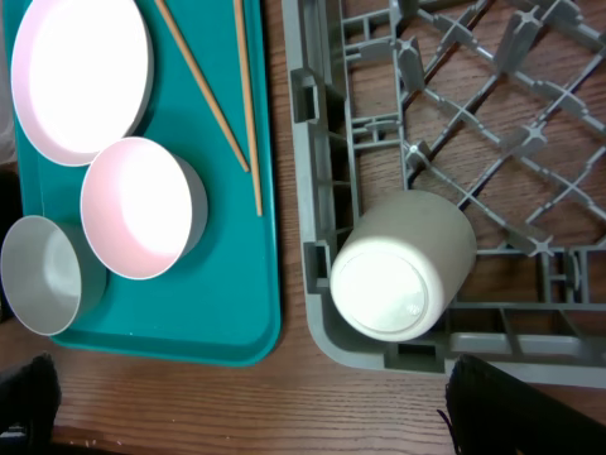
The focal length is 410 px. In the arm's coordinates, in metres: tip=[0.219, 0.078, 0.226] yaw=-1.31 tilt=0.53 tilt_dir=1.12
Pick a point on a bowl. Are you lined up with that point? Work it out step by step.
Bowl: at (144, 197)
Spot straight below the gripper: (351, 276)
Offset right in the picture ≈ -0.213 m
Offset up in the picture ≈ 0.034 m
Picture right, in the arm's axes = (cos(yaw), sin(yaw)) = (cos(-1.31), sin(-1.31)) = (0.258, -0.966)
Picture up, in the arm's axes = (-sin(yaw), cos(yaw)) = (0.966, 0.258)
Move = offset right * picture right + offset up * picture up = -0.213 * (0.258, -0.966) + 0.034 * (0.966, 0.258) = (-0.022, 0.215) m
Target = tip + move = (0.219, 0.078) + (-0.022, 0.215) = (0.197, 0.293) m
Length of the move = sqrt((-0.022)^2 + 0.215^2) = 0.216 m
Lined up (within 0.02 m)? 0.216 >= 0.02, so no
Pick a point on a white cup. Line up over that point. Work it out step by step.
White cup: at (404, 258)
Spot straight below the gripper: (351, 276)
Offset right in the picture ≈ 0.026 m
Offset up in the picture ≈ 0.011 m
Picture right, in the arm's axes = (cos(yaw), sin(yaw)) = (cos(-1.31), sin(-1.31)) = (0.258, -0.966)
Picture up, in the arm's axes = (-sin(yaw), cos(yaw)) = (0.966, 0.258)
Move = offset right * picture right + offset up * picture up = 0.026 * (0.258, -0.966) + 0.011 * (0.966, 0.258) = (0.017, -0.022) m
Target = tip + move = (0.219, 0.078) + (0.017, -0.022) = (0.236, 0.056) m
Length of the move = sqrt(0.017^2 + (-0.022)^2) = 0.028 m
Lined up to begin with (within 0.02 m)? 0.028 >= 0.02, so no
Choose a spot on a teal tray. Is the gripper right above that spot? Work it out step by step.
Teal tray: at (197, 315)
Spot straight below the gripper: (351, 276)
Offset right in the picture ≈ -0.162 m
Offset up in the picture ≈ -0.075 m
Picture right, in the arm's axes = (cos(yaw), sin(yaw)) = (cos(-1.31), sin(-1.31)) = (0.258, -0.966)
Picture up, in the arm's axes = (-sin(yaw), cos(yaw)) = (0.966, 0.258)
Move = offset right * picture right + offset up * picture up = -0.162 * (0.258, -0.966) + (-0.075) * (0.966, 0.258) = (-0.114, 0.137) m
Target = tip + move = (0.219, 0.078) + (-0.114, 0.137) = (0.105, 0.215) m
Length of the move = sqrt((-0.114)^2 + 0.137^2) = 0.178 m
Lined up (within 0.02 m)? 0.178 >= 0.02, so no
